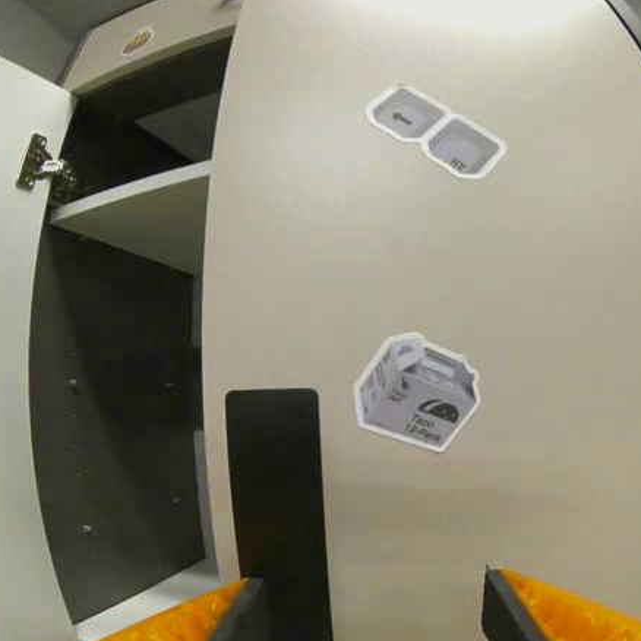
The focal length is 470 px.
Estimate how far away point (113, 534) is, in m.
0.409
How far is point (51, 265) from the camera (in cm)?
34.7
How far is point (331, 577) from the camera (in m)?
0.195
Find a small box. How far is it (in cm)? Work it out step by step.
Location: (419, 387)
Edges: (368, 368), (467, 418)
Size in pixels = sqrt((467 - 368)^2 + (418 - 368)^2) = 111 px
Real size ≈ 4.8 cm
Distance from the camera = focal length * real size / size in pixels = 470 * 4.8 / 111 = 20.3 cm
